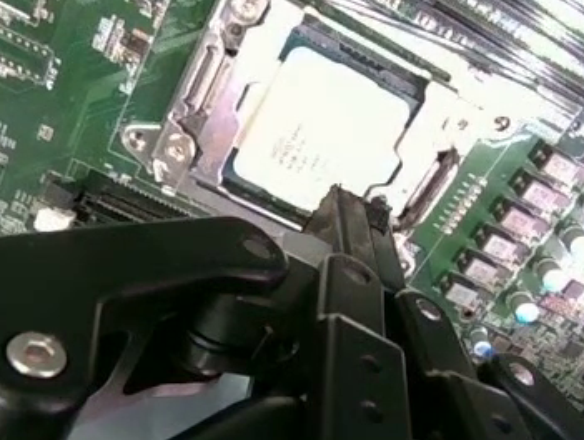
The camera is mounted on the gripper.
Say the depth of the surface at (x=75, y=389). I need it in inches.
Roughly 2.7 inches.

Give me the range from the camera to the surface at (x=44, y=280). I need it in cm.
Looks like 8.2 centimeters.

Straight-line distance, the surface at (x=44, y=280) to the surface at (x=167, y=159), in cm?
I get 12.3 centimeters.

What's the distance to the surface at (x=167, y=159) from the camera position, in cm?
Roughly 20.2 centimeters.

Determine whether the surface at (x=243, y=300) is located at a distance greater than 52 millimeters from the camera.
Yes.

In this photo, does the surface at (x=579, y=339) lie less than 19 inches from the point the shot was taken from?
Yes.

